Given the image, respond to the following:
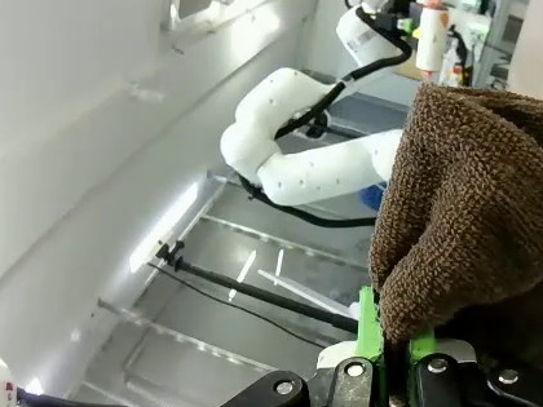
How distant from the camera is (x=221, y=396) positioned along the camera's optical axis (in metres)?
2.85

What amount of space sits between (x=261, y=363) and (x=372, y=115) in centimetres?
378.3

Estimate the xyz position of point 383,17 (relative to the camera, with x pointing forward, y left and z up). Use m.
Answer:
(0.888, -0.225, 0.377)

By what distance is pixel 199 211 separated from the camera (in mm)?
4076

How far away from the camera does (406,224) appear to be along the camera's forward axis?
11.2 centimetres

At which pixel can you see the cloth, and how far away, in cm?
(502, 202), 9.2 cm

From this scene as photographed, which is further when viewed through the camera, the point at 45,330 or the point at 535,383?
the point at 45,330

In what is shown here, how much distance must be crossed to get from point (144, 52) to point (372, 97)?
3.86m

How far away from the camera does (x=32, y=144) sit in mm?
1983

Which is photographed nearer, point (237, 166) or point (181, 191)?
point (237, 166)

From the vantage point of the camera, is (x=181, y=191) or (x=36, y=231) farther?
(x=181, y=191)

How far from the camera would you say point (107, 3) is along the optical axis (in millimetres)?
2149

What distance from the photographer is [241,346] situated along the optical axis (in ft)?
10.49

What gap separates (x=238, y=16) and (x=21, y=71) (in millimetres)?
2336

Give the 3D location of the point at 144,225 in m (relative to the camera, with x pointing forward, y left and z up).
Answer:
(3.316, 0.917, -0.163)

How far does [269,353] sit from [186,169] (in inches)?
61.66

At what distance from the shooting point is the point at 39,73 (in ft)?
6.13

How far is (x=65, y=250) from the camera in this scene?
8.124 ft
